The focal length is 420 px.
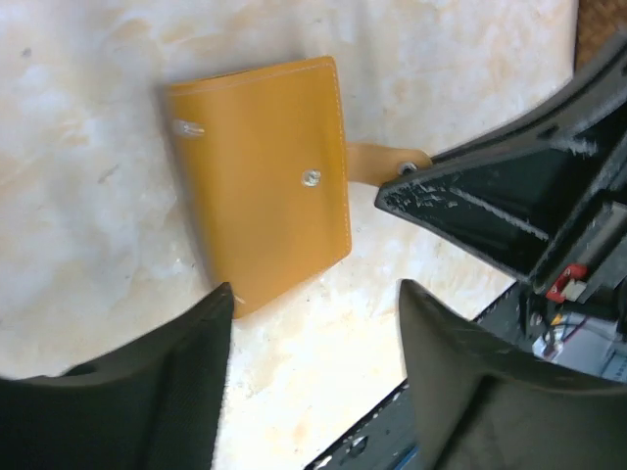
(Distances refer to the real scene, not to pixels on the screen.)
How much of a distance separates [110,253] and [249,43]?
0.107m

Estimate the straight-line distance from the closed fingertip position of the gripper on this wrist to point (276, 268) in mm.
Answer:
58

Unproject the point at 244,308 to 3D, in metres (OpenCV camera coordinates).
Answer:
(-0.032, 0.034, 0.198)

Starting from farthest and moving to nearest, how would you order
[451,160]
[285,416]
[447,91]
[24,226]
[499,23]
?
[499,23] > [447,91] > [285,416] > [451,160] > [24,226]

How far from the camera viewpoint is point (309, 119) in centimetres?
19.6

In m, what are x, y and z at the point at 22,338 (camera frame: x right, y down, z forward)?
(-0.102, 0.036, 0.148)

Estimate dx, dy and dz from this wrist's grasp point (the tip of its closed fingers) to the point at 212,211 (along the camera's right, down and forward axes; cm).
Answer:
(-4.4, -2.9, 2.6)

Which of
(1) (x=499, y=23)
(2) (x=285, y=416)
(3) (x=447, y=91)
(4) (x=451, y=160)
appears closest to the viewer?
(4) (x=451, y=160)

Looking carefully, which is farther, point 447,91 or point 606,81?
point 447,91

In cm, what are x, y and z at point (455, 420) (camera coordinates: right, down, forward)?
(2.8, 3.7, 8.3)

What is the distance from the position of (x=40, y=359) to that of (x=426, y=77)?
25.8 centimetres

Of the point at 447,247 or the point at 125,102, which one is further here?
the point at 447,247

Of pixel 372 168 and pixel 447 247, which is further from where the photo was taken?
pixel 447 247

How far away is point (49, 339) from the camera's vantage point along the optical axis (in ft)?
0.505

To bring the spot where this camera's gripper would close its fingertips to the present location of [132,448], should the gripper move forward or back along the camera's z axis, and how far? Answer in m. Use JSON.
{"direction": "back", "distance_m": 0.085}

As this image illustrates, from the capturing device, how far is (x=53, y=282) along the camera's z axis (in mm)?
151

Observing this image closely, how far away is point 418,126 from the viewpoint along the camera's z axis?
0.912ft

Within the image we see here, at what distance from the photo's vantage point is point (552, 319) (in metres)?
0.487

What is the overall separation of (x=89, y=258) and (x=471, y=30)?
11.33 inches

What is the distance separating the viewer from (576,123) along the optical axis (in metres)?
0.152

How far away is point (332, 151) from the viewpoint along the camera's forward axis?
210mm

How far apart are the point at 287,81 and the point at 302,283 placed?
0.320 ft

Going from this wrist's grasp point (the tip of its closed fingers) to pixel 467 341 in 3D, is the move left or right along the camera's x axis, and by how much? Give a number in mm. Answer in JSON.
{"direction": "right", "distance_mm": 31}

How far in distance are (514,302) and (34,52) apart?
438mm

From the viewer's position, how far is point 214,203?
0.174 m

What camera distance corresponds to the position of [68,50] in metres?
0.142

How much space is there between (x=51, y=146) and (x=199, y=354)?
9.7 centimetres
